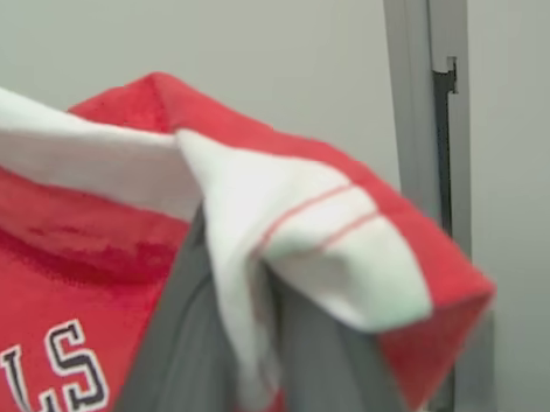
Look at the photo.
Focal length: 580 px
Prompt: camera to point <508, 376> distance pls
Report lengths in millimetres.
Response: 647 millimetres

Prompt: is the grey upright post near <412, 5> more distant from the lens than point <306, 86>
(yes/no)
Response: no

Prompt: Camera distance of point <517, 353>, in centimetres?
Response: 62.3 centimetres

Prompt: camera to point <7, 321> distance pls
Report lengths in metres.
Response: 0.143 metres

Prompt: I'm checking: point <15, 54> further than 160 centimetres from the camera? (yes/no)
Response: no

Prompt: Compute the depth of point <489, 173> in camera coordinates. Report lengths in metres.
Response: 0.523 metres

